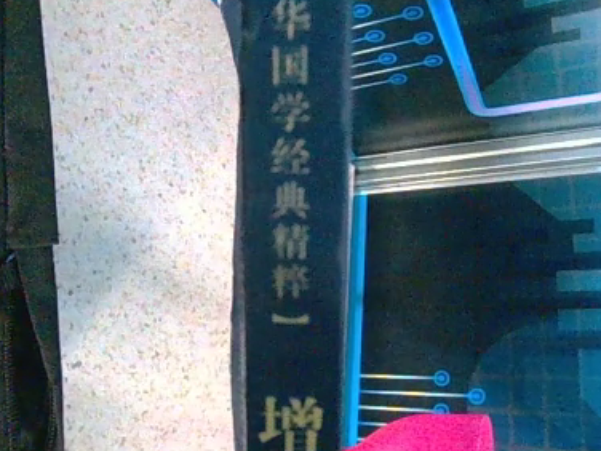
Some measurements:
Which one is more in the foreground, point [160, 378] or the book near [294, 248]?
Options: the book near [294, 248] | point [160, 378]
the book near [294, 248]
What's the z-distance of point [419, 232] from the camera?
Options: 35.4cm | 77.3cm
77.3cm
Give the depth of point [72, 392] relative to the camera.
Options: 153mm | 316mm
316mm
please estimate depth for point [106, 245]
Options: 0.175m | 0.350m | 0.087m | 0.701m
0.350m
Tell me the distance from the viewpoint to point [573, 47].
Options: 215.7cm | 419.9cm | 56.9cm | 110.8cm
56.9cm
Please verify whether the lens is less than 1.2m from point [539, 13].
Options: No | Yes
Yes
